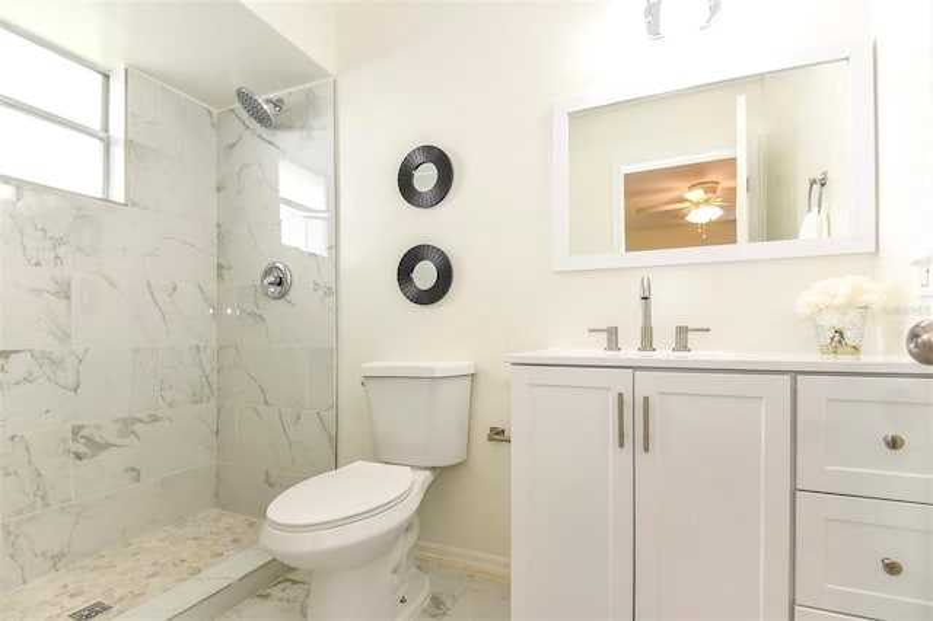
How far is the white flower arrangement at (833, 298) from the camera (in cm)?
123.3
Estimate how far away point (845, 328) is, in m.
1.247
